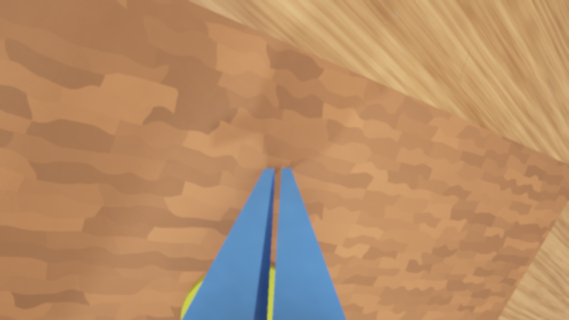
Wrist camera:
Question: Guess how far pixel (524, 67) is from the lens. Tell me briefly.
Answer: It's 186 millimetres away.

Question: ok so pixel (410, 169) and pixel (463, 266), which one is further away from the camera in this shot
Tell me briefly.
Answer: It's pixel (463, 266).

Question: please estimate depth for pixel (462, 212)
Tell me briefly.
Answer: The camera is 215 millimetres from pixel (462, 212).

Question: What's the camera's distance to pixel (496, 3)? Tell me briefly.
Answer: Depth: 161 millimetres.

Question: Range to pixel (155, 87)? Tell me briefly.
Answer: It's about 117 millimetres away.

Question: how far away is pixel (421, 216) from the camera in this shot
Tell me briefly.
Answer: Around 201 millimetres.

